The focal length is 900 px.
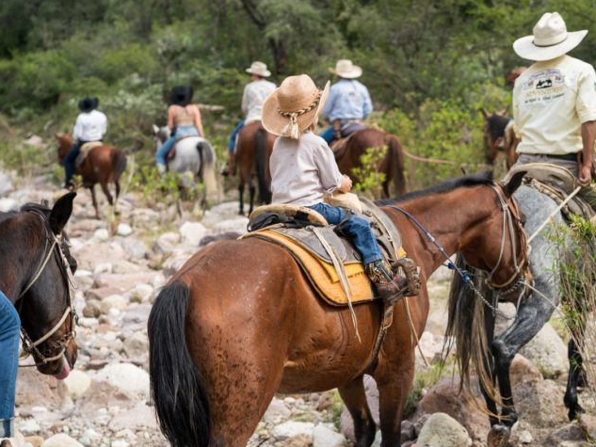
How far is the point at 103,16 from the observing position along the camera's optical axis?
1301 inches

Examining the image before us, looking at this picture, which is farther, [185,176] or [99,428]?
[185,176]

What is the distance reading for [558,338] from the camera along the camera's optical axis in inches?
278

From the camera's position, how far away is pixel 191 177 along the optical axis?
48.3 feet

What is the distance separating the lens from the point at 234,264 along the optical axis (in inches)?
152

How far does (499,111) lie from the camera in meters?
15.1

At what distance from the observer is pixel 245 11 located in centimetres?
2211

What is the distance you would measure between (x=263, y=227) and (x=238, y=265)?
2.02ft

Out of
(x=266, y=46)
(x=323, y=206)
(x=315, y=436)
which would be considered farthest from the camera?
(x=266, y=46)

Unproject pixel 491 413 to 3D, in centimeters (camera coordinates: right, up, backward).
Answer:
(113, -111, -525)

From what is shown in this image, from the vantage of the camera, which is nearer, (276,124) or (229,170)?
(276,124)

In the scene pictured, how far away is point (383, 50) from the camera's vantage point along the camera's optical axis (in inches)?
756

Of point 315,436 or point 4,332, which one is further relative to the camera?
point 315,436

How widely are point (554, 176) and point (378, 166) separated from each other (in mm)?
5729

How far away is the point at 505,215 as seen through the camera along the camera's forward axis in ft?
17.2

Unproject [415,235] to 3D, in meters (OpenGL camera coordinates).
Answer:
(0.65, -0.07, -4.93)

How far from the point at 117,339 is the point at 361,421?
4.01 metres

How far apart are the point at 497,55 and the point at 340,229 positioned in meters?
14.8

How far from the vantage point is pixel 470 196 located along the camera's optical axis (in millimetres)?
5172

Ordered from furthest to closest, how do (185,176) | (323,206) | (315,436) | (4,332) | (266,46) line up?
1. (266,46)
2. (185,176)
3. (315,436)
4. (323,206)
5. (4,332)

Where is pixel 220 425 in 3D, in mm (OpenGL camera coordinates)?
(-317, -831, -3677)

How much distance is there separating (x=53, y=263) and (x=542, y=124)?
3507 mm

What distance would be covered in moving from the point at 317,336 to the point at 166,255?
7951mm
